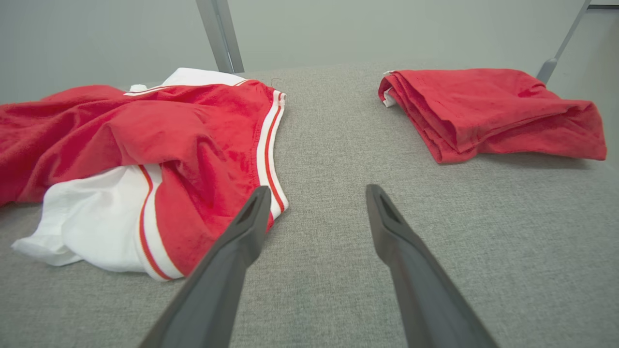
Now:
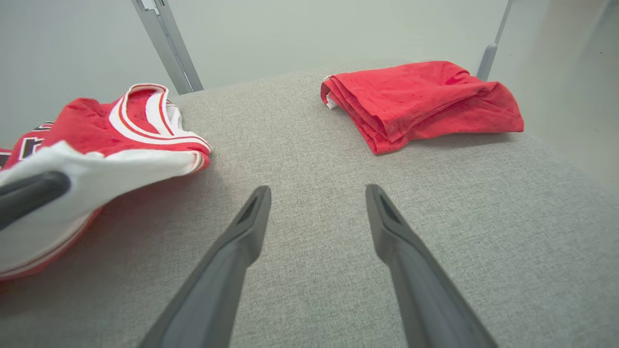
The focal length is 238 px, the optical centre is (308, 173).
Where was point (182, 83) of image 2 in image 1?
[225, 63]
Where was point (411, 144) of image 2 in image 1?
[479, 157]
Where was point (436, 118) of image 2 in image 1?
[515, 132]
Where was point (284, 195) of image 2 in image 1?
[337, 194]
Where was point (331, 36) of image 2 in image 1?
[382, 30]
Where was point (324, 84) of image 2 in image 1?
[385, 79]
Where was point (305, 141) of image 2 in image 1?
[360, 138]
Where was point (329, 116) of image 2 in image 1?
[386, 114]
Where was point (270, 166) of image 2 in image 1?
[322, 160]
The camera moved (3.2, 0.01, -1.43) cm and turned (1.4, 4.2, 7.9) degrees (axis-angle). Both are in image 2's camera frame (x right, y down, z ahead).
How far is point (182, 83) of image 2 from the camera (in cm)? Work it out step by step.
Same point in image 1: (225, 63)
Lens distortion: small
Corrected for the turn = (225, 63) rotated by (-1.4, -4.2, -7.9) degrees = (191, 81)
Parallax in x = 191 - 182 = 9 px, too small to triangulate
Estimated depth ~ 63.8 cm
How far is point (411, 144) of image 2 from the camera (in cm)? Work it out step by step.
Same point in image 1: (479, 157)
Lens distortion: small
Corrected for the turn = (479, 157) rotated by (-1.4, -4.2, -7.9) degrees = (450, 142)
Parallax in x = 450 - 411 = 39 px
Pixels from centre = 450 - 308 = 142 px
Depth = (focal length * move right - pixels from centre * move ahead) / parallax = (238 * 3.2 - 142 * (-1.43)) / 39 = (761.6 - (-203.06)) / 39 = 964.66 / 39 = 24.7 cm
